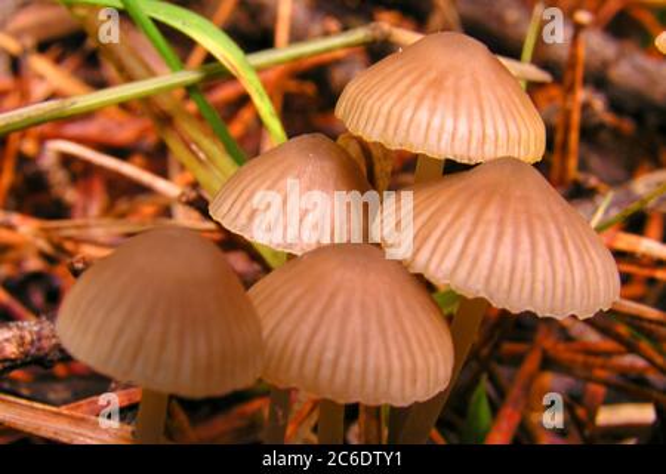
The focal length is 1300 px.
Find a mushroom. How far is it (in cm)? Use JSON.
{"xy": [503, 254], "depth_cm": 12.5}
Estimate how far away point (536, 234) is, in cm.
12.7
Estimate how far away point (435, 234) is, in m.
0.127
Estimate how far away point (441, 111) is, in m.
0.131
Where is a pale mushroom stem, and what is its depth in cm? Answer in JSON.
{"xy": [462, 348], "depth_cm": 14.2}
